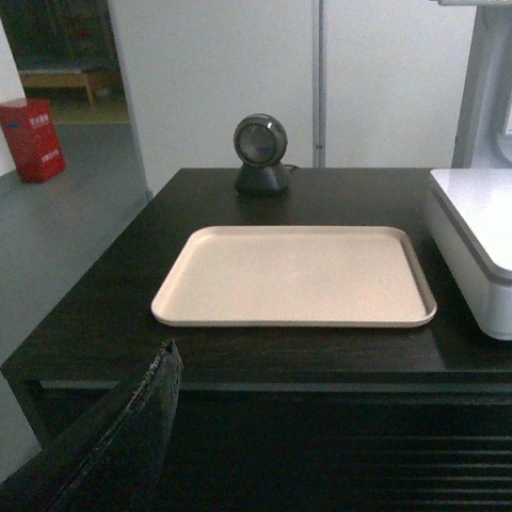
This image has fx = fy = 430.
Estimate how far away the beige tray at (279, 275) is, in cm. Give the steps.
True size ≈ 30.3 cm
Opposite edges: (168, 275), (424, 277)
Size in the image = √((424 − 168)² + (277 − 275)²) = 256 px
Distance from the camera = focal length × true size ÷ size in the image = 430 × 30.3 ÷ 256 = 50.9 cm
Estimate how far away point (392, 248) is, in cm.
57.9
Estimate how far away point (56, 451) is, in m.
0.068
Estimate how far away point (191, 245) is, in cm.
57.7
